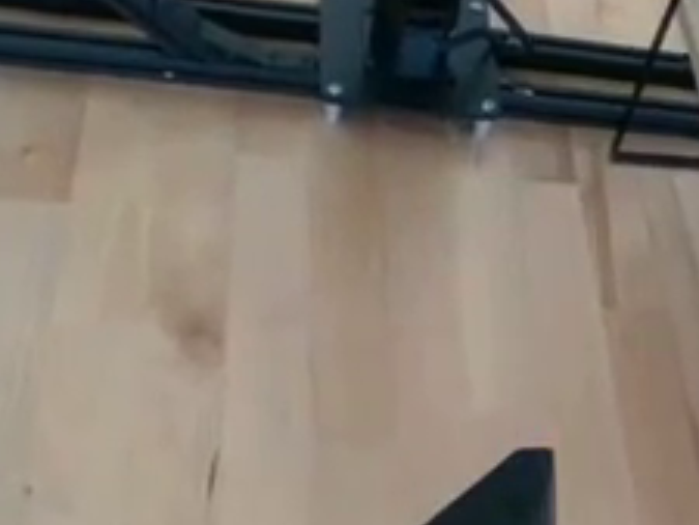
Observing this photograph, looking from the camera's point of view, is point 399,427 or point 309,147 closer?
point 399,427

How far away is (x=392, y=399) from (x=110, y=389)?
6.08 inches

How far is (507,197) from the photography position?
0.706 meters

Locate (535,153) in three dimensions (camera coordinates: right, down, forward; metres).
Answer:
(0.138, -0.081, 0.734)

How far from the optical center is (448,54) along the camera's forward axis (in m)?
0.715

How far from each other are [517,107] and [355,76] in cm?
12.1

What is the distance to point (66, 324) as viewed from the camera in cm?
61.0

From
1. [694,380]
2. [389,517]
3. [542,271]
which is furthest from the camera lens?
[542,271]

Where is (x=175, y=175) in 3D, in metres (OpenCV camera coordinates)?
(-0.105, -0.054, 0.684)

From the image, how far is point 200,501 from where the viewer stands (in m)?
0.551

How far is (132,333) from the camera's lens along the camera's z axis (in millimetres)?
609

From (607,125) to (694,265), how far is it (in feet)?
0.449

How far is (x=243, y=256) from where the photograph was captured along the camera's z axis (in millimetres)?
650

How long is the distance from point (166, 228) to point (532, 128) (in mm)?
275

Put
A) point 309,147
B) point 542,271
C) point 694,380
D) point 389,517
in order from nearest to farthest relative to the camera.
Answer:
point 389,517
point 694,380
point 542,271
point 309,147

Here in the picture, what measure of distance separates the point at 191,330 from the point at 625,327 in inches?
10.78

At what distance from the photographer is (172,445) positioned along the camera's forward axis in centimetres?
57.0

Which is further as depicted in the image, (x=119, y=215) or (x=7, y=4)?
(x=7, y=4)

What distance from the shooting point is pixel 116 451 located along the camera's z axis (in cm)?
56.5

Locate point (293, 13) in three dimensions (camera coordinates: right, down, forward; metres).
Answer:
(-0.035, -0.177, 0.757)

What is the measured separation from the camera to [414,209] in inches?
27.09

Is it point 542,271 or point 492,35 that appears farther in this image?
point 492,35

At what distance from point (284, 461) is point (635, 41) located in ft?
1.536
